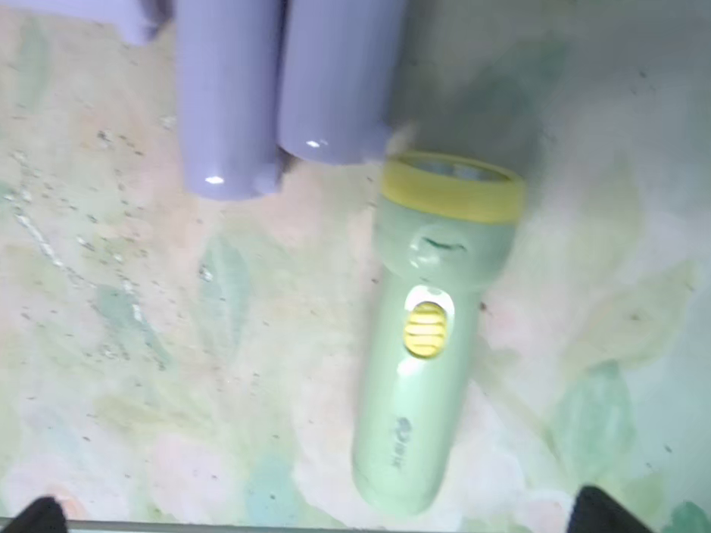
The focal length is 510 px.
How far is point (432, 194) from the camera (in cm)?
15.4
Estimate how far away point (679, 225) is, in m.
0.18
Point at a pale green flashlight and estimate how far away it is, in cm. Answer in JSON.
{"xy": [452, 203], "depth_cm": 15.1}
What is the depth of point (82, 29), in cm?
21.6
